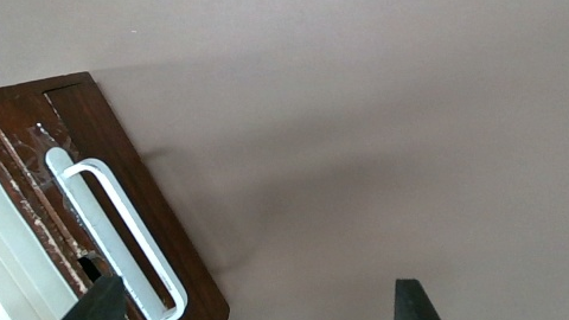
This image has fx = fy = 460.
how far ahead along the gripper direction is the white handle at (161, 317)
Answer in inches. 9.2 inches
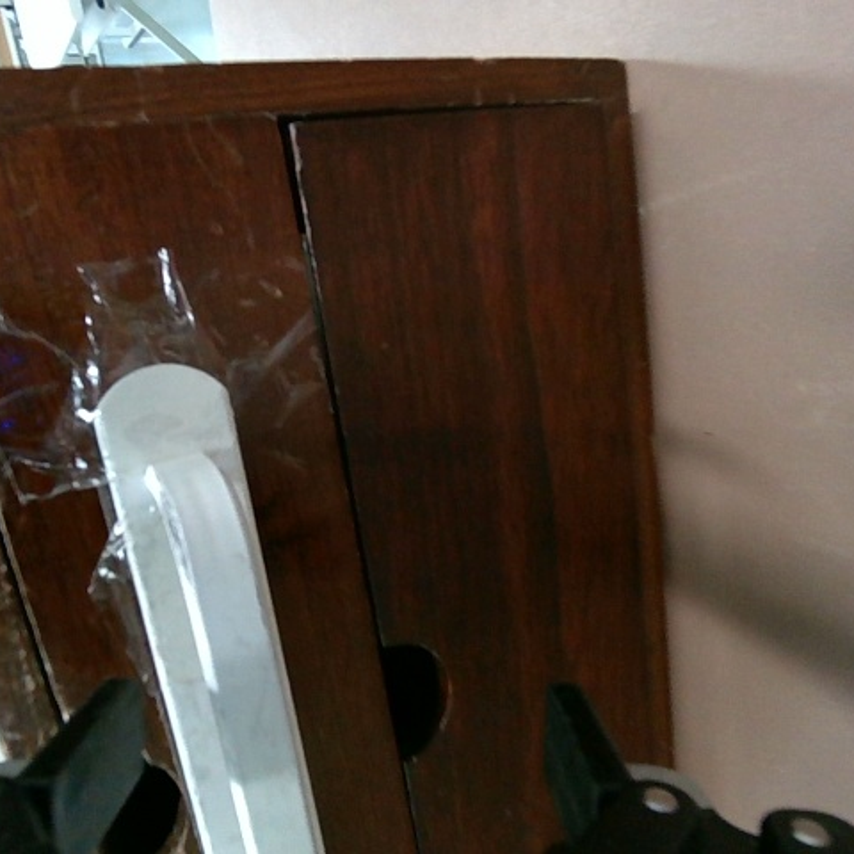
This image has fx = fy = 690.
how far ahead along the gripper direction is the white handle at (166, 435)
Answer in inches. 0.2 inches
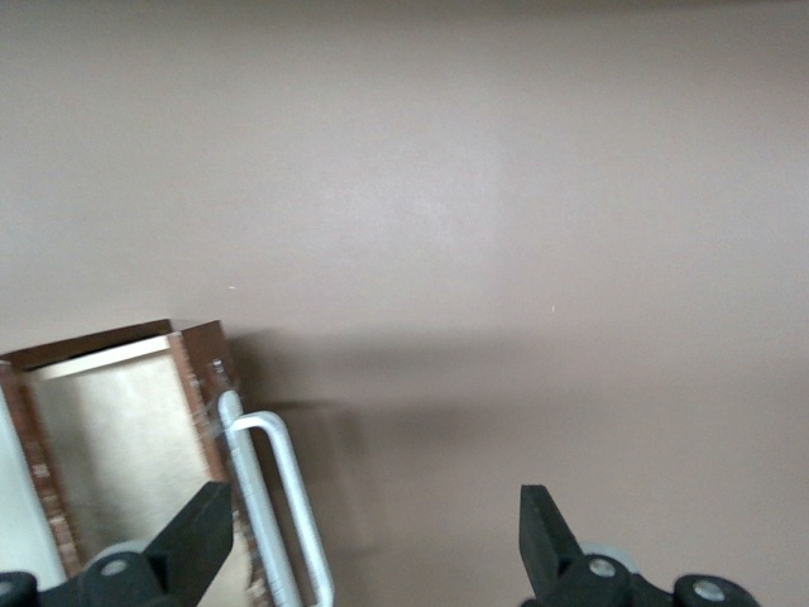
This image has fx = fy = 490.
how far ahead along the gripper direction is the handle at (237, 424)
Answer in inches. 7.3 inches
